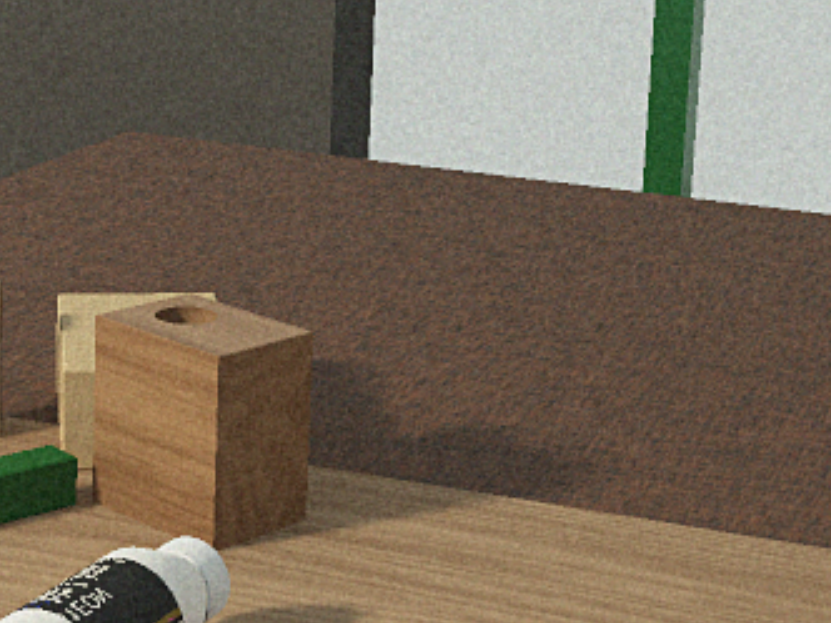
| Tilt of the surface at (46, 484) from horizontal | 90 deg |
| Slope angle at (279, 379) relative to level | 90 deg |
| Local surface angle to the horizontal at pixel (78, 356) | 1 deg |
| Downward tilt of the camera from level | 16 deg |
